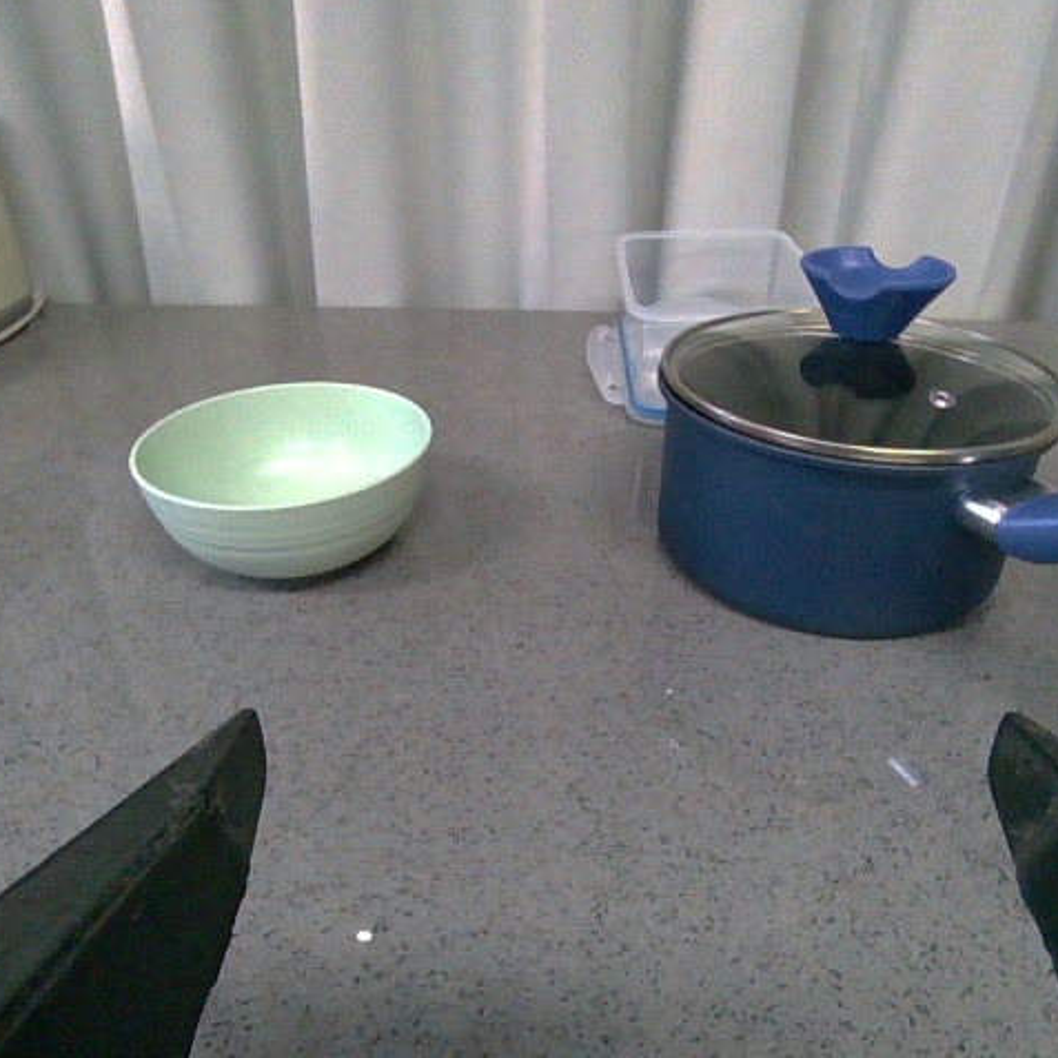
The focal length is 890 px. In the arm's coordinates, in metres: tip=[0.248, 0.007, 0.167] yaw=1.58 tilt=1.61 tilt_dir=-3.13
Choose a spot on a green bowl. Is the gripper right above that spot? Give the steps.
Green bowl: pixel (280, 475)
Going straight down, the gripper lands: below the picture
Offset right in the picture ≈ -0.148 m
Offset up in the picture ≈ 0.344 m
Picture right, in the arm's axes = (cos(yaw), sin(yaw)) = (cos(1.58), sin(1.58)) = (-0.009, 1.000)
Picture up, in the arm's axes = (-sin(yaw), cos(yaw)) = (-1.000, -0.009)
Move = offset right × picture right + offset up × picture up = -0.148 × (-0.009, 1.000) + 0.344 × (-1.000, -0.009) = (-0.343, -0.151) m
Target = tip + move = (0.248, 0.007) + (-0.343, -0.151) = (-0.095, -0.144) m
Distance to move = √((-0.343)² + (-0.151)²) = 0.375 m
Lined up (within 0.02 m)? 0.375 ≥ 0.02, so no
